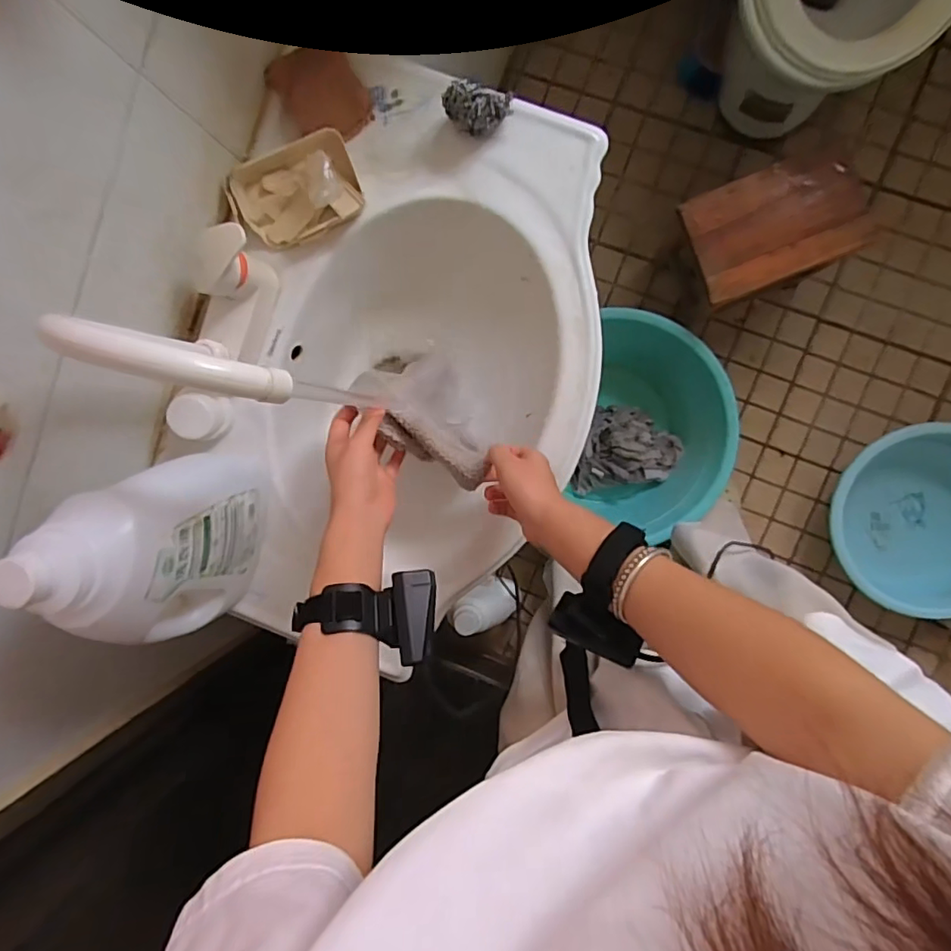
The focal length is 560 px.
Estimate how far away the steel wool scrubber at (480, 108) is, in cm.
51.9
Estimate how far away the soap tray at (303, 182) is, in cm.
55.9
